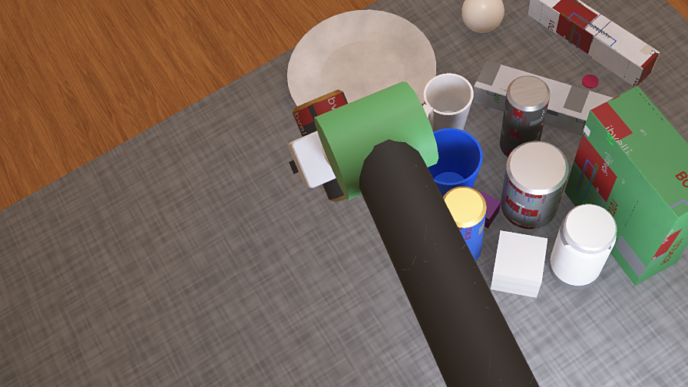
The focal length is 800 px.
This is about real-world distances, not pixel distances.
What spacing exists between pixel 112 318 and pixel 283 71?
43.6cm

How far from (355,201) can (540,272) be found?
272mm

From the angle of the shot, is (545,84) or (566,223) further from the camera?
(545,84)

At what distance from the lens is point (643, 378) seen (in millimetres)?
945

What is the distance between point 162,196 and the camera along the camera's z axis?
1.13 meters

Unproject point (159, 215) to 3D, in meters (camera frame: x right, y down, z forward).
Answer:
(-0.258, 0.031, 1.114)

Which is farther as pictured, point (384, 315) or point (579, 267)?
point (384, 315)

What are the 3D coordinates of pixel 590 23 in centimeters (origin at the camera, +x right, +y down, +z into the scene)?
(34.7, -24.0, 112.4)

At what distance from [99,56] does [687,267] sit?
1.82 meters

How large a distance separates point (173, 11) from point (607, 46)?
157.4 centimetres

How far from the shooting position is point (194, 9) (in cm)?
236.4

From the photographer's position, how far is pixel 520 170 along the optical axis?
96.3 cm

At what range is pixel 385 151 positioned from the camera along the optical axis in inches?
27.53

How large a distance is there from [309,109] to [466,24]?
1.199 ft

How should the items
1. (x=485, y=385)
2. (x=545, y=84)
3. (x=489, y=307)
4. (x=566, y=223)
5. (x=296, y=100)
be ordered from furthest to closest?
(x=296, y=100), (x=545, y=84), (x=566, y=223), (x=489, y=307), (x=485, y=385)

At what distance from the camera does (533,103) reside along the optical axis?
3.197ft

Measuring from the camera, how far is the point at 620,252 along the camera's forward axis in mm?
989

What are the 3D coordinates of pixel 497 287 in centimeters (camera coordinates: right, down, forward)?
(19.3, 11.8, 100.3)

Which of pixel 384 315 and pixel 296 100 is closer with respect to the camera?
pixel 384 315

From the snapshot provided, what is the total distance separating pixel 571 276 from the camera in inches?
37.84

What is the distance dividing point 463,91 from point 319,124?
0.42 meters

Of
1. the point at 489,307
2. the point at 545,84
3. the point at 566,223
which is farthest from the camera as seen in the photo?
the point at 545,84

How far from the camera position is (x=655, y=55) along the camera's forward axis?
108.9 centimetres
